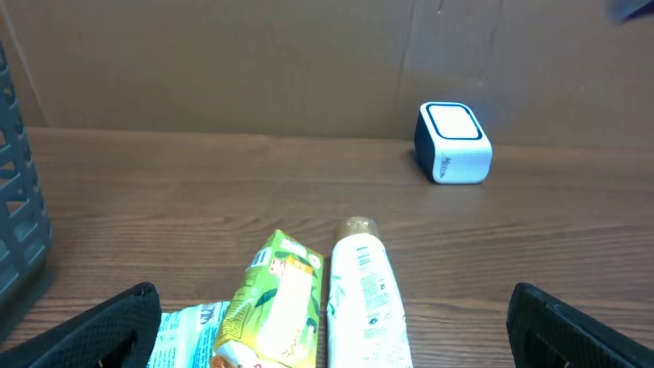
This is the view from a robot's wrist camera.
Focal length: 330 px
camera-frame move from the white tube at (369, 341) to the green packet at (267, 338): 2.7 inches left, 0.2 inches up and 0.2 inches back
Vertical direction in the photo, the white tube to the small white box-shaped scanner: up.
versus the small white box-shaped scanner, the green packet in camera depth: closer
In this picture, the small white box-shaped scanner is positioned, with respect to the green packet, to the right.
